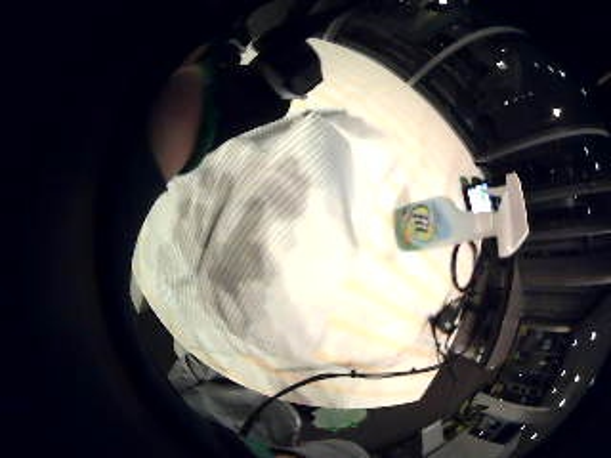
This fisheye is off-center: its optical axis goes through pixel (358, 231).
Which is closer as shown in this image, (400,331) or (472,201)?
(400,331)

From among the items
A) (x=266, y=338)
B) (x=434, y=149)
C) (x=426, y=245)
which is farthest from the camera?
(x=434, y=149)

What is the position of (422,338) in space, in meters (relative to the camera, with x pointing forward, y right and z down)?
(0.277, 0.145, 0.243)

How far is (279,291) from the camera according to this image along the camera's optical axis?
6.36 inches

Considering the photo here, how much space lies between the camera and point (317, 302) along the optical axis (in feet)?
0.602

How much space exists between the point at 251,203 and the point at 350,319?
0.205 metres

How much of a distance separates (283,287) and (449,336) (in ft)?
1.334

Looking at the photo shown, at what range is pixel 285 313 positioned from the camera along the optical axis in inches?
6.33

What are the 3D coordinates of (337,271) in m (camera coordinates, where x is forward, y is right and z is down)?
(0.201, -0.028, 0.054)

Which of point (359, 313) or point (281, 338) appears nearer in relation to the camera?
point (281, 338)

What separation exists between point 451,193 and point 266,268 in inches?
16.48

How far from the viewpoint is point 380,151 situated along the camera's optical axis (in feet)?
0.874

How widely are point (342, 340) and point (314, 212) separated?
0.631ft

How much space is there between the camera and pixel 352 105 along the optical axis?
258mm

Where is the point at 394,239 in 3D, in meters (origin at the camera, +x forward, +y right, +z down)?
(0.257, 0.060, 0.014)

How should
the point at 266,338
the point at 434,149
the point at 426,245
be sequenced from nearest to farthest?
the point at 266,338 < the point at 426,245 < the point at 434,149

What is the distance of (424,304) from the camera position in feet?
0.926

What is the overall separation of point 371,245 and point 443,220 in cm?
11.3

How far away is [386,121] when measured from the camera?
0.294 meters

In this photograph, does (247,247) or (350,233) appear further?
(350,233)

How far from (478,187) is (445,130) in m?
0.229

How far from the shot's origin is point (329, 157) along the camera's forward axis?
0.200m

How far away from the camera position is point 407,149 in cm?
30.4
